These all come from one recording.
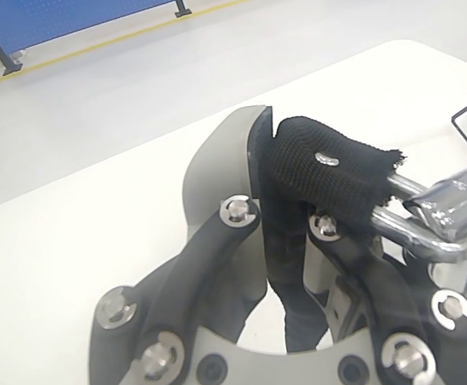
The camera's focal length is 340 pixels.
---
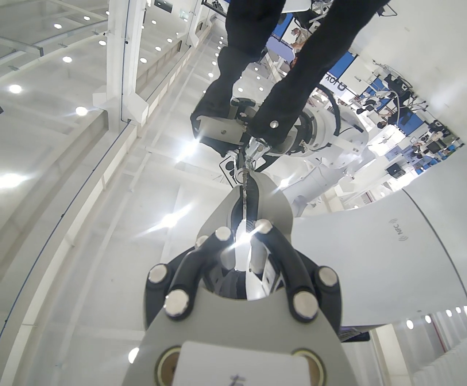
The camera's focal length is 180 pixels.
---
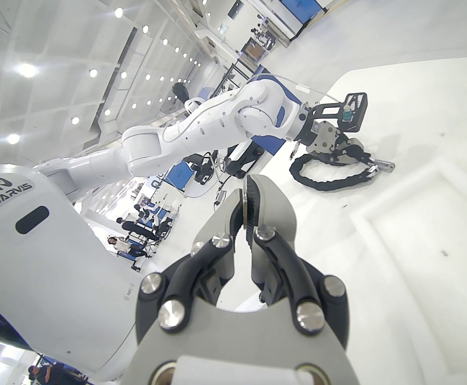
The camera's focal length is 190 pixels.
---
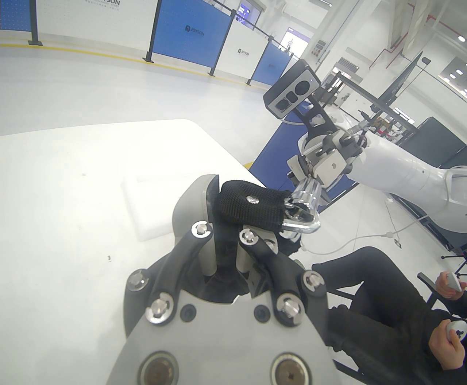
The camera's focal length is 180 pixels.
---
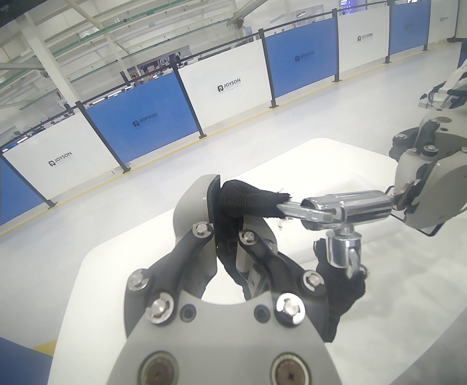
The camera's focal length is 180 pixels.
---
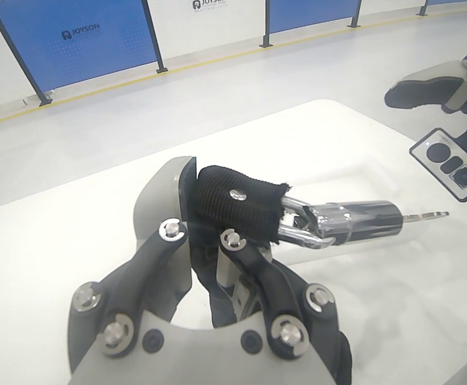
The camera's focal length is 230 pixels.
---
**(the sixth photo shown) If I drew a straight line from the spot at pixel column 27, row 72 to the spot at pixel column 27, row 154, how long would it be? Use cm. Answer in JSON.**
{"estimate_cm": 128.7}

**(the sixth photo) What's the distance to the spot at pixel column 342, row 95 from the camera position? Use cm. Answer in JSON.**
{"estimate_cm": 212.2}

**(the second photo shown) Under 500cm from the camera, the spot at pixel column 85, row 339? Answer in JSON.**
{"estimate": true}

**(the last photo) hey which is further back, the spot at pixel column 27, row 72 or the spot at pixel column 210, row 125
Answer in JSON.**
{"estimate": "spot at pixel column 27, row 72"}

